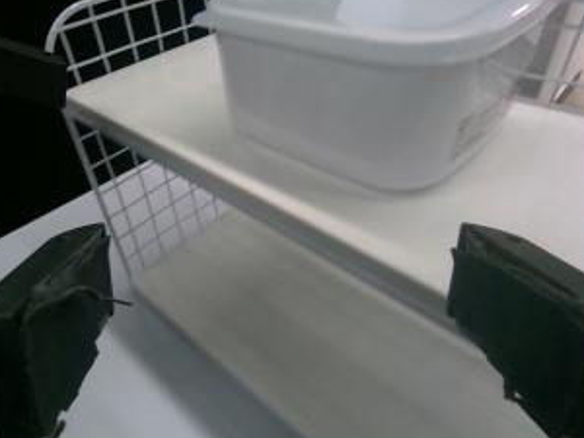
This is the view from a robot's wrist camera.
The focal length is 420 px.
Q: Depth to the spot at pixel (427,361), please.
A: 12.9 inches.
Q: Is the spot at pixel (312,419) or the pale bottom panel @ (291,329) the nearer one?
A: The spot at pixel (312,419).
Q: Check which of the spot at pixel (409,425) and the spot at pixel (450,164) is farther from the camera.
A: The spot at pixel (409,425).
Q: Is the distance from the camera to the spot at pixel (427,269) greater than the distance to the spot at pixel (390,146)?
A: No.
Q: From this vantage point, how far off is the spot at pixel (429,100)?
A: 6.5 inches.
Q: Find the real distance, not the image one, between the spot at pixel (429,100) and the pale bottom panel @ (291,329).
A: 9.4 inches.
Q: I'd like to know the distance between the spot at pixel (427,269) and the spot at pixel (427,361).
A: 8.2 inches.
